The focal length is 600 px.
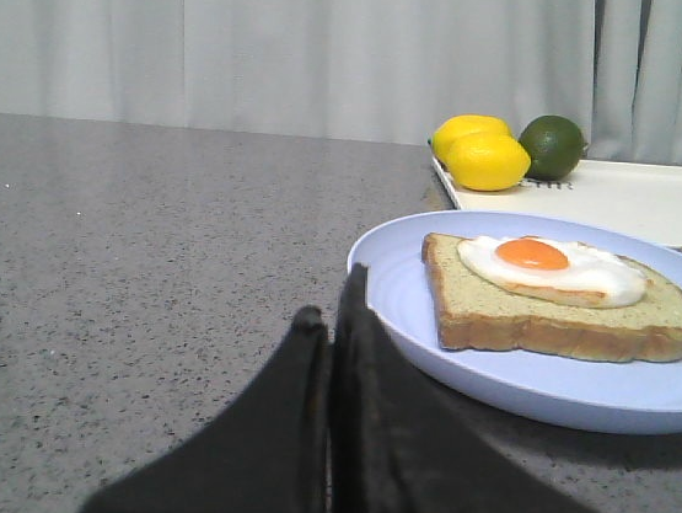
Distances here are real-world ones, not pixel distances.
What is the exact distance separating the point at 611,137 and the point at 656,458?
60.8 centimetres

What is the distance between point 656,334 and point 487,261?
0.09m

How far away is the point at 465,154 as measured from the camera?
569mm

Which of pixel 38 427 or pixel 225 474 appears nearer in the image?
pixel 225 474

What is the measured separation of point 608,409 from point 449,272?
13.4cm

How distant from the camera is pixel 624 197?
60.3 centimetres

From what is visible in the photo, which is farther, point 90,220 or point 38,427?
point 90,220

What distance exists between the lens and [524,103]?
764mm

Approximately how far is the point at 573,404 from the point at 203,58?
0.64 m

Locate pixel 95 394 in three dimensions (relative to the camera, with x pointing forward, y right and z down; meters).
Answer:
(0.268, -0.106, 0.059)

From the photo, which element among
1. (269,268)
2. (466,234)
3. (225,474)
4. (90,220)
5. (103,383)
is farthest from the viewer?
(90,220)

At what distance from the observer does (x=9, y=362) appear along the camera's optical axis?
0.935ft

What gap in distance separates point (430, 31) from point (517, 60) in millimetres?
116

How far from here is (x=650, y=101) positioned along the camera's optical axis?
2.455ft

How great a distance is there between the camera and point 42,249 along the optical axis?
40.4 centimetres

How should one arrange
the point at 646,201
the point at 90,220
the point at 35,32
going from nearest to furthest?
the point at 90,220, the point at 646,201, the point at 35,32

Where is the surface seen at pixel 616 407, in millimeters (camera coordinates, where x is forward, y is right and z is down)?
(231, 103, 56)

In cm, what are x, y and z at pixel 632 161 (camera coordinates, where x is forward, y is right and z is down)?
(78.3, 38.0, -12.4)

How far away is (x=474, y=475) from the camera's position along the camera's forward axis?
0.219ft

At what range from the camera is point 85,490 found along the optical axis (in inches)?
8.63

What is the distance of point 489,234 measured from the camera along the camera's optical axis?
0.43 metres

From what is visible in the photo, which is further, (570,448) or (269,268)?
(269,268)

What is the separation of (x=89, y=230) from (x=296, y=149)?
326 mm
